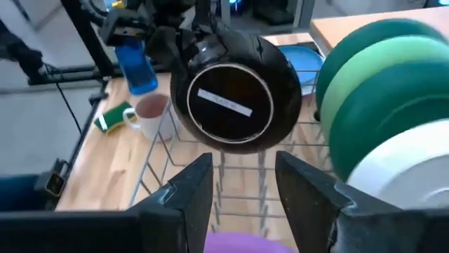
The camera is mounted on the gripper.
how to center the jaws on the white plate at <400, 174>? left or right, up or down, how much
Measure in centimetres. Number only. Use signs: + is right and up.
[+20.2, -9.6]

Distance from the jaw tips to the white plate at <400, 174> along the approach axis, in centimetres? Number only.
14.3

